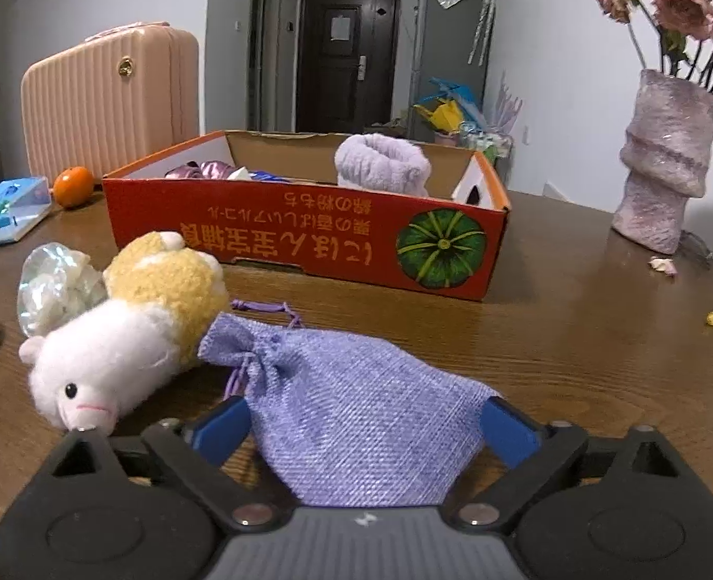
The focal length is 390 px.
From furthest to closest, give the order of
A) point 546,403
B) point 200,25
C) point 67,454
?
point 200,25
point 546,403
point 67,454

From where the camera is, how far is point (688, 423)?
165mm

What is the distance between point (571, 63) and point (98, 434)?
1.584 m

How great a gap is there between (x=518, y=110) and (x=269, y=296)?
76.98 inches

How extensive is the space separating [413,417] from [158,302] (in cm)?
12.2

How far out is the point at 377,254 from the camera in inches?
10.40

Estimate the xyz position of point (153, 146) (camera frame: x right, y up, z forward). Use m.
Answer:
(-0.282, 0.202, 0.458)

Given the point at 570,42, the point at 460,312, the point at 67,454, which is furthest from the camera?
the point at 570,42

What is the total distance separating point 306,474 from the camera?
0.111m

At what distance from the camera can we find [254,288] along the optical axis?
26.8cm

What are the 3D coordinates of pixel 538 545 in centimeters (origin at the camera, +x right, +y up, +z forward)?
(2.7, -3.7, 4.3)

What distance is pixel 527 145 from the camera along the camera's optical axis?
1609 mm

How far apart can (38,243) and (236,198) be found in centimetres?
29.6

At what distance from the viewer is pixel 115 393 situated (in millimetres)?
141

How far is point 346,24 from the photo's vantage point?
385.4cm

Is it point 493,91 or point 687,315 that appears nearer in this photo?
point 687,315

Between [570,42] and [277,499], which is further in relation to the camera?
[570,42]

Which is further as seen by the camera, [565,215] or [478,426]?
[565,215]

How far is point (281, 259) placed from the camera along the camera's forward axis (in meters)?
0.283

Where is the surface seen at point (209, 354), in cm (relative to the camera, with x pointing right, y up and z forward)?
(-6.1, -2.6, 15.2)

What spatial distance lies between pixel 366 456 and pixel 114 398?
113 millimetres

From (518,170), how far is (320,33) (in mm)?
3588

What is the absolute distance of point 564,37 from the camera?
3.634 ft
